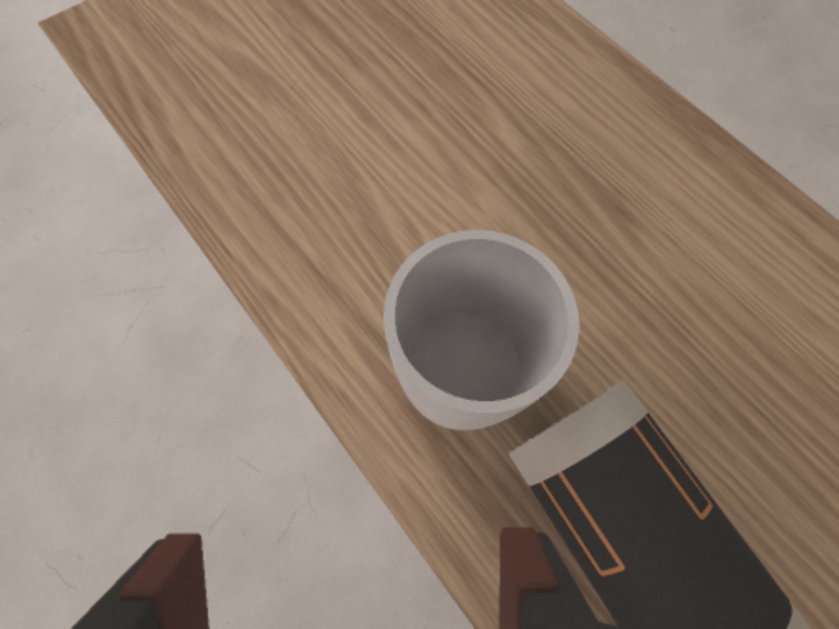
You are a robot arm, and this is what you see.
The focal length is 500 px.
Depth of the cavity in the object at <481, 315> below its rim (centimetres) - 6.9 cm
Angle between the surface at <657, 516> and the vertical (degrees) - 85 degrees
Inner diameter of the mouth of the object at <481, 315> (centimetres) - 6.3 cm
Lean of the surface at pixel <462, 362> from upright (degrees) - 90 degrees
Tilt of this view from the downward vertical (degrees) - 21 degrees
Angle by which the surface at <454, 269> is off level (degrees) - 88 degrees
